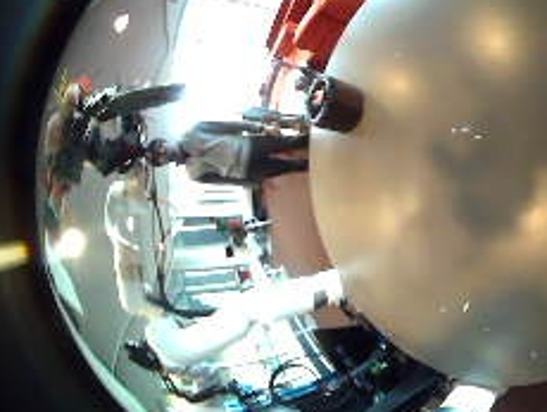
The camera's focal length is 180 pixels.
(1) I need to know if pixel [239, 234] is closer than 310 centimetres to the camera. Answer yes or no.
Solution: no
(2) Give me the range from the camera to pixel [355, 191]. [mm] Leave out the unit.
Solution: 357
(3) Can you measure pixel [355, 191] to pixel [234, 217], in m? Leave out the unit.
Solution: 5.897
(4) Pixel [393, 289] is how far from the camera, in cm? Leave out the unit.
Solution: 26.7
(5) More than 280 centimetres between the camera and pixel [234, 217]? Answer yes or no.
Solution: yes
